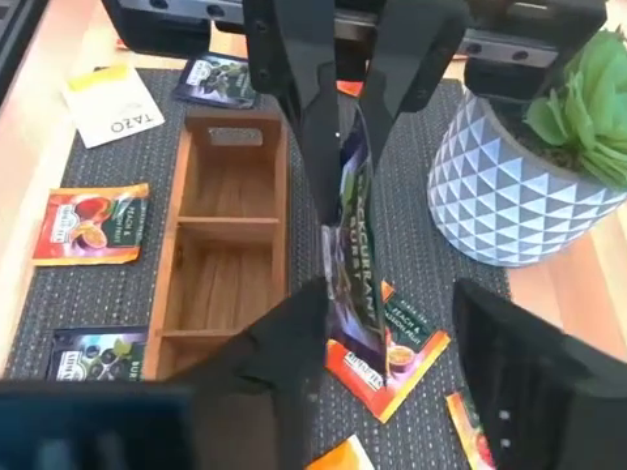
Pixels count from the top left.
**Question:** How far away does pixel [306, 341] sit from the point where this was shot? (in meters) Just the number.
**Answer:** 0.080

**Question:** How far away does pixel [574, 93] sit from the point where this was shot? (in meters) Just the number.
**Answer:** 0.212

**Question:** How far away does pixel [387, 431] sit from the point where this was shot? (in meters) Just the number.
**Answer:** 0.279

**Question:** How far away does pixel [399, 276] sit from the point where this was shot? (in meters) Just the number.
**Answer:** 0.331

